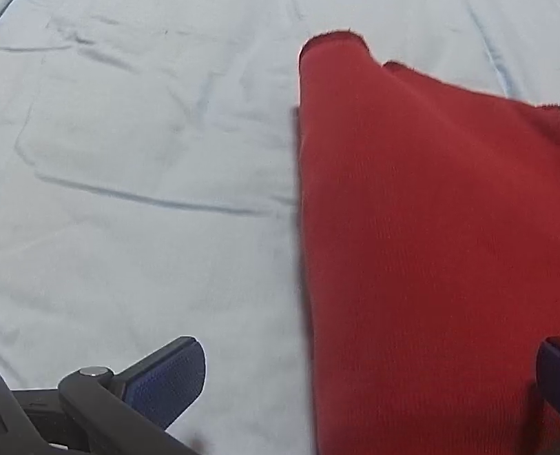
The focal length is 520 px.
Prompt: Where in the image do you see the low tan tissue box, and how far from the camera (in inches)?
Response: I don't see the low tan tissue box anywhere in the frame.

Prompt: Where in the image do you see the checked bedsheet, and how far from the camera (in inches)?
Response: This image doesn't seem to have a checked bedsheet in it.

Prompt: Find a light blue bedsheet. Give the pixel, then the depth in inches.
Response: <55, 129>, 10.6 in

